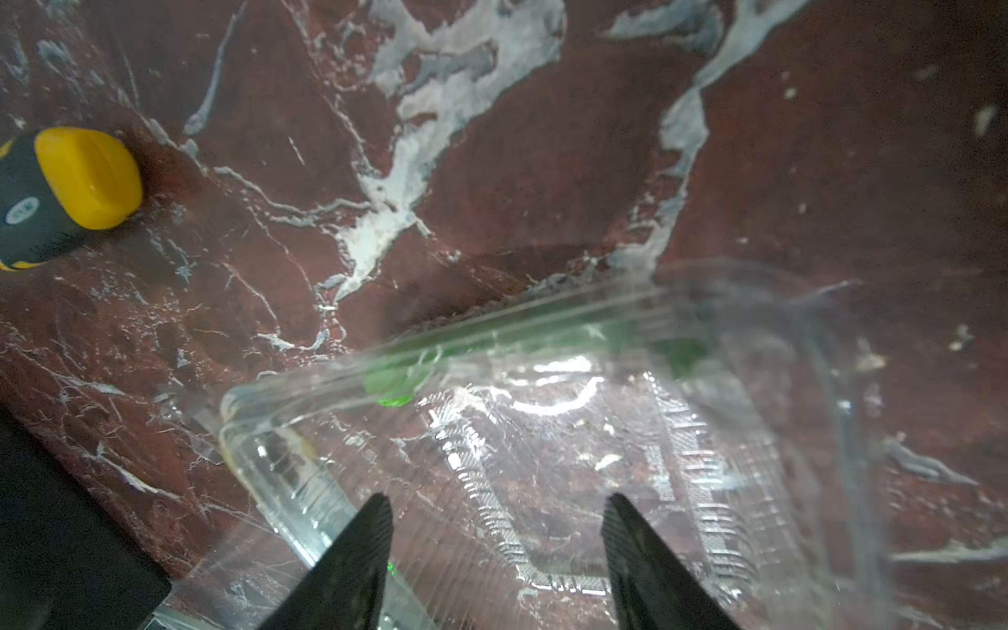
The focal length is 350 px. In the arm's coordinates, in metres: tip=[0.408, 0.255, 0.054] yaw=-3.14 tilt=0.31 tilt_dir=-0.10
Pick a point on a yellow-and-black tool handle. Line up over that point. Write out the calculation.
Yellow-and-black tool handle: at (92, 165)
Where the gripper would land: (531, 410)
Offset right in the picture ≈ -0.154 m
Offset up in the picture ≈ 0.077 m
Picture right, in the arm's axes = (cos(yaw), sin(yaw)) = (cos(-3.14), sin(-3.14)) = (-1.000, -0.002)
Picture up, in the arm's axes = (-sin(yaw), cos(yaw)) = (0.002, -1.000)
Move = offset right × picture right + offset up × picture up = -0.154 × (-1.000, -0.002) + 0.077 × (0.002, -1.000) = (0.154, -0.077) m
New position = tip + move = (0.408, 0.255) + (0.154, -0.077) = (0.562, 0.178) m
Length of the move = √(0.154² + (-0.077)²) = 0.172 m
Lined up already (within 0.02 m)? 0.172 ≥ 0.02, so no
